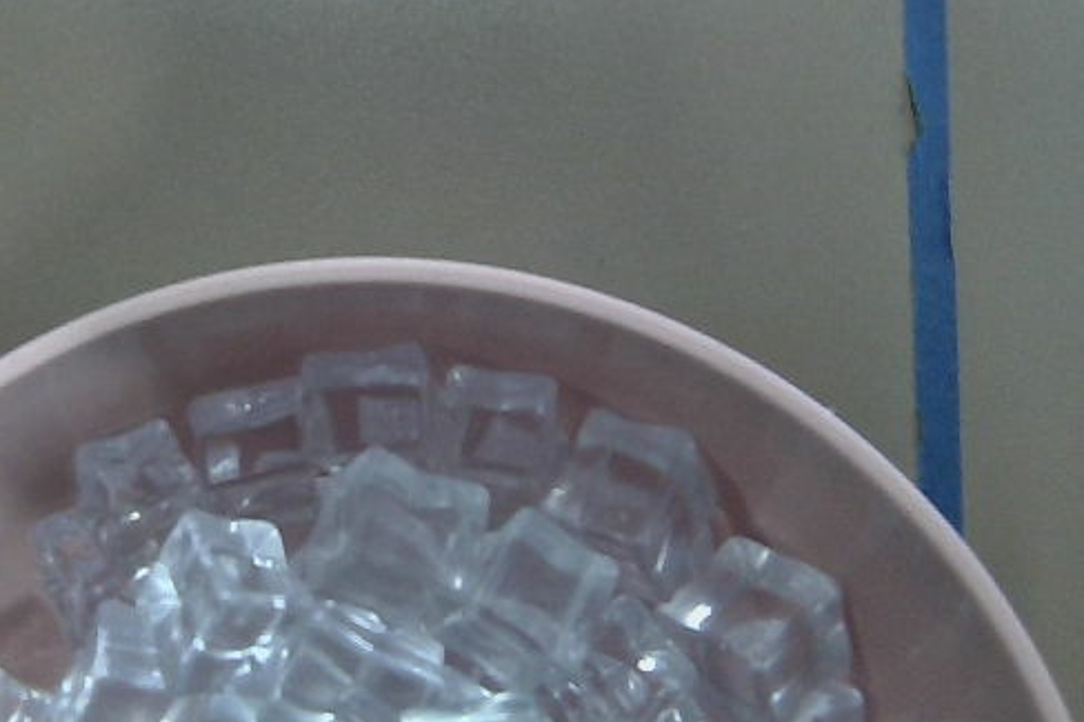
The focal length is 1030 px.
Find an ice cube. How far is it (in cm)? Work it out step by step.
Location: (363, 398)
Edges: (304, 407), (430, 400)
Span in the image = √((430 - 304)² + (407 - 400)²) = 126 px
Real span ≈ 2.3 cm
Depth = focal length × real span / span in the image = 1030 × 2.3 / 126 = 18.8 cm
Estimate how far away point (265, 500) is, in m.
0.188
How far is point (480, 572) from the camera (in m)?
0.177
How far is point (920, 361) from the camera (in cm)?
23.5
